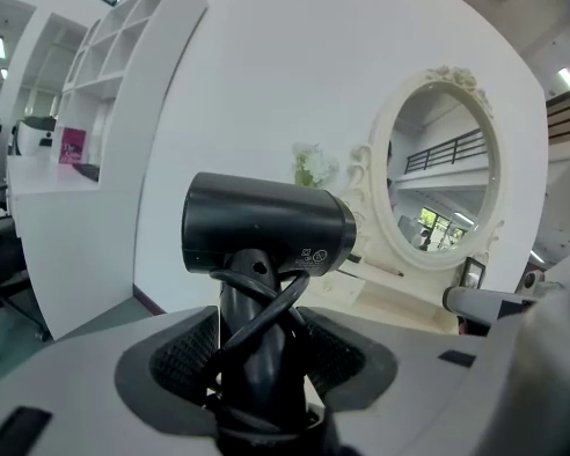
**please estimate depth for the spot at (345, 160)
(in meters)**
Around 0.526 m

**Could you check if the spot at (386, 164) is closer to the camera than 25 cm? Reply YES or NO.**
NO

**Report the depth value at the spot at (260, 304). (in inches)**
Around 3.8 in

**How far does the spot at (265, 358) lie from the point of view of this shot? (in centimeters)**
Around 8.1 cm

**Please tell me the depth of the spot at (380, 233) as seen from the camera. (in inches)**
Around 20.1 in

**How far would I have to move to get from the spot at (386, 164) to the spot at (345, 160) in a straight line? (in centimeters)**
Around 12.2 cm

